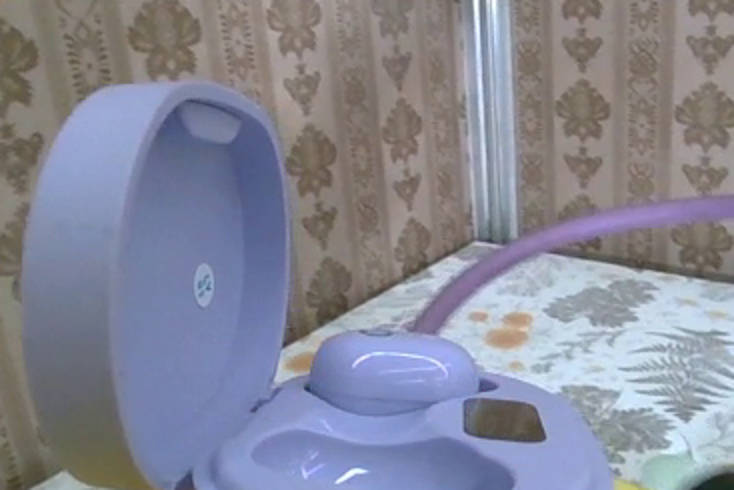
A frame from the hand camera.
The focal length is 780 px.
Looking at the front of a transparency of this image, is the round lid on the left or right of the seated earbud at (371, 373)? left
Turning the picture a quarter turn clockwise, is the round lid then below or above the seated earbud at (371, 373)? above
